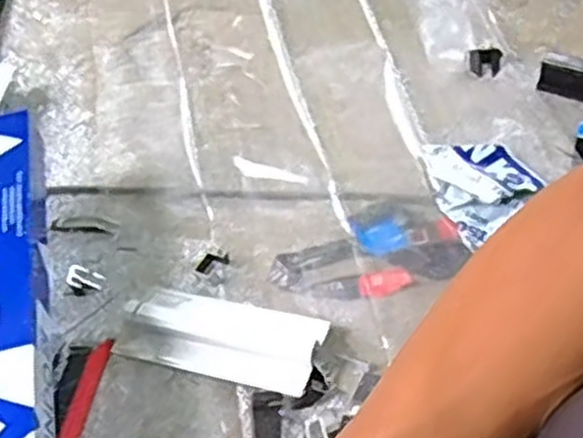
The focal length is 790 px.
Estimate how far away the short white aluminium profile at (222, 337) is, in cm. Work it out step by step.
Edges: (123, 315), (312, 359)
Actual size ≈ 17.3 cm
Size in the image = √((312 − 123)² + (359 − 315)²) = 194 px
Distance = focal length × actual size / size in the image = 790 × 17.3 / 194 = 70.4 cm
